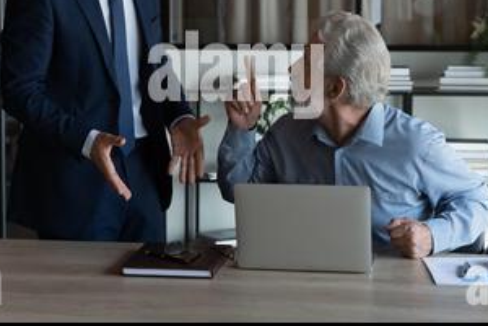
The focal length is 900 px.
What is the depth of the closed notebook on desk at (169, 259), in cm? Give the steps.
Endpoints: (125, 259), (226, 262)
True span: about 23.5 cm
Span in the image = sqrt((226 - 125)^2 + (262 - 259)^2) = 101 px
Depth = focal length * true span / span in the image = 900 * 23.5 / 101 = 209.4 cm
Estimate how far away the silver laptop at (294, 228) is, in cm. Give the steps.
Endpoints: (235, 226), (371, 230)
True span: about 30.2 cm
Span in the image = sqrt((371 - 235)^2 + (230 - 226)^2) = 136 px
Depth = focal length * true span / span in the image = 900 * 30.2 / 136 = 199.9 cm
